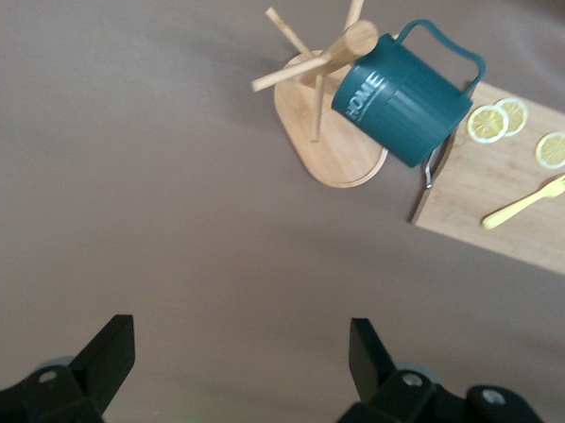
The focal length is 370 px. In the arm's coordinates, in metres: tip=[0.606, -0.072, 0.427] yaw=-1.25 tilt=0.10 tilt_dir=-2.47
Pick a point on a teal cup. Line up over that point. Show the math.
Teal cup: pixel (393, 96)
Going straight down, the gripper lands at: (249, 189)
Error right in the image ≈ 0.125 m
Error up in the image ≈ 0.119 m
Image right, in the arm's axes = (cos(yaw), sin(yaw)) = (cos(-1.25), sin(-1.25)) = (0.315, -0.949)
Image up, in the arm's axes = (-sin(yaw), cos(yaw)) = (0.949, 0.315)
Move = error right × image right + error up × image up = 0.125 × (0.315, -0.949) + 0.119 × (0.949, 0.315) = (0.152, -0.081) m
New position = tip + move = (0.606, -0.072) + (0.152, -0.081) = (0.758, -0.153) m
Length of the move = √(0.152² + (-0.081)²) = 0.172 m
Lined up before moving (within 0.02 m)? 0.172 ≥ 0.02, so no
